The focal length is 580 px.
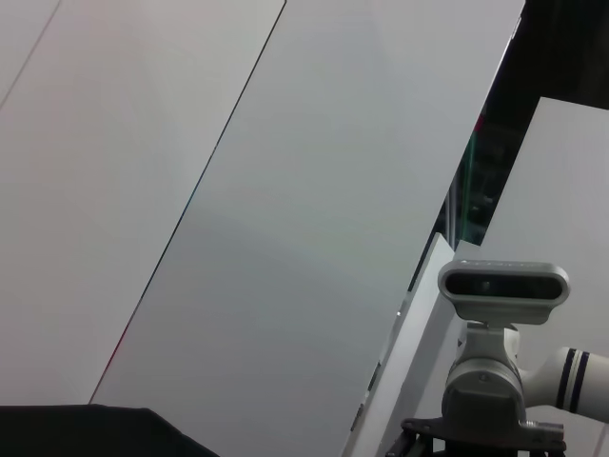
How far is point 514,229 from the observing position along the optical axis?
1388 millimetres

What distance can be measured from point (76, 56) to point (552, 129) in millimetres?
1183

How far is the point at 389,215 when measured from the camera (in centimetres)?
88.8

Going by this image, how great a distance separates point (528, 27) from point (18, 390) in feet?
12.270

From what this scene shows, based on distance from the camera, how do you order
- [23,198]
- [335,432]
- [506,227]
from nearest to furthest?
[23,198] < [335,432] < [506,227]

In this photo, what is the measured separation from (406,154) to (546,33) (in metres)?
3.317

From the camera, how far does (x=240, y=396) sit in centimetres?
86.1

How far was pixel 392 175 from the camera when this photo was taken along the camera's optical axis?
2.962ft

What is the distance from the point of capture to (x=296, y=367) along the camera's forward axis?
2.821ft

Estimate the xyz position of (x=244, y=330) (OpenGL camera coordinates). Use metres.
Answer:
(-0.083, -0.152, -0.885)

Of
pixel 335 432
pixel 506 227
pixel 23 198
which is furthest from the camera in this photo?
pixel 506 227

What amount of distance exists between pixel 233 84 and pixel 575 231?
881 millimetres

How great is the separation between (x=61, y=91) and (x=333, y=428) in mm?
568

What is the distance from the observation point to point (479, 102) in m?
0.908

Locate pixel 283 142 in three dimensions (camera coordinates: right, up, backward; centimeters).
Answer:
(-2.5, 14.6, -94.5)

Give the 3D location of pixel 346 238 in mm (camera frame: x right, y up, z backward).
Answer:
(75, -11, -891)

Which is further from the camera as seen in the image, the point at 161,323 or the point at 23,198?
the point at 161,323

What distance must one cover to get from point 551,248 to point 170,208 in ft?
2.975

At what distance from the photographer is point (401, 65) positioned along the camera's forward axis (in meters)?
0.948

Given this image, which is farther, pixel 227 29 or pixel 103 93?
pixel 227 29

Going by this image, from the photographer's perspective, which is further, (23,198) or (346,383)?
(346,383)

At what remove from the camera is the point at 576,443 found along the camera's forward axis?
4.005 feet

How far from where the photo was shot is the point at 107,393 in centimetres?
87.9
